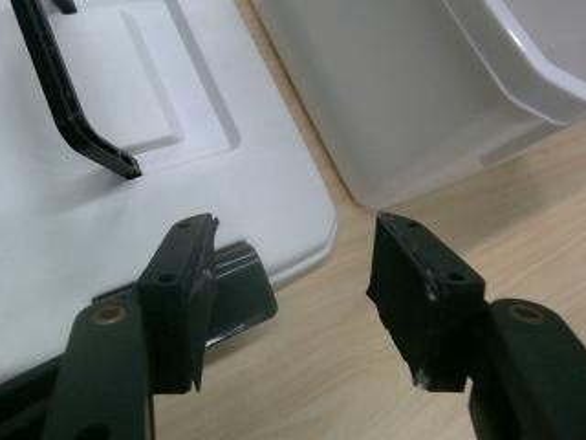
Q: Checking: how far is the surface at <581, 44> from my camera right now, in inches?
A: 9.8 in
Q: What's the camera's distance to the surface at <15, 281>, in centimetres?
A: 14.9 cm
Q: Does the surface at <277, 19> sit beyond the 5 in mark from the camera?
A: yes
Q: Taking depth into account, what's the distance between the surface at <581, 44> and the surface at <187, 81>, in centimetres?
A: 23.1 cm
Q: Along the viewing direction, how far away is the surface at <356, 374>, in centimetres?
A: 20.4 cm
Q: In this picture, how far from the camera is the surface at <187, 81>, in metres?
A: 0.207 m
